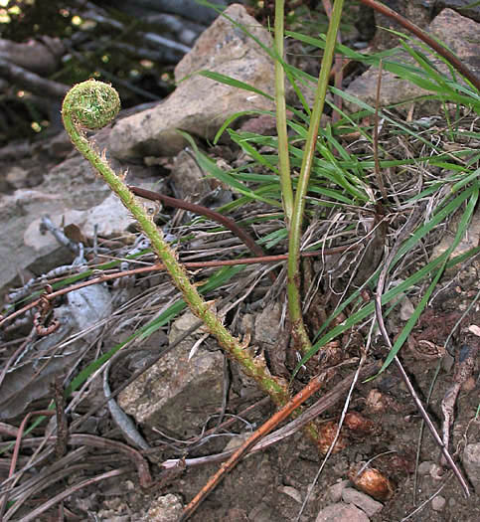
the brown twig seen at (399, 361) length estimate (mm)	141
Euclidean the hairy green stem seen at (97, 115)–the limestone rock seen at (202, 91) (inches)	11.4
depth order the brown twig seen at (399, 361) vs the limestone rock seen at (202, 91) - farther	limestone rock
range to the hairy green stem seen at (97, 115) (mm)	408
